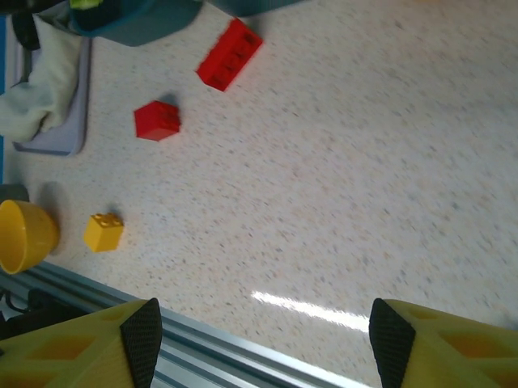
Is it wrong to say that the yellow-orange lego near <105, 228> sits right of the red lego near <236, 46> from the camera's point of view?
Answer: yes
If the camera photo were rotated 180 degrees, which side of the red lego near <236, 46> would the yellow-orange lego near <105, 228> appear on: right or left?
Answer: right
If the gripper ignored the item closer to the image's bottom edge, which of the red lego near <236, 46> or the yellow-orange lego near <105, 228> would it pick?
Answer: the red lego
